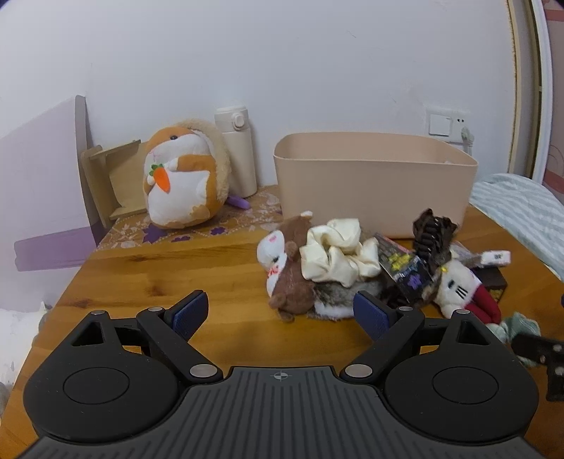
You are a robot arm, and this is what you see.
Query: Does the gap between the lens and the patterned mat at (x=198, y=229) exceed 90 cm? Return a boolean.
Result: false
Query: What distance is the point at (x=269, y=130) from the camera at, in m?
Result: 0.527 m
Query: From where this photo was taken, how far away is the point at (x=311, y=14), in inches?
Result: 15.9 in
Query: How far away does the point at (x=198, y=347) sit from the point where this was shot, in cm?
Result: 22.8 cm
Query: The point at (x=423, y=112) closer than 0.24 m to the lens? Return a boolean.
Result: false
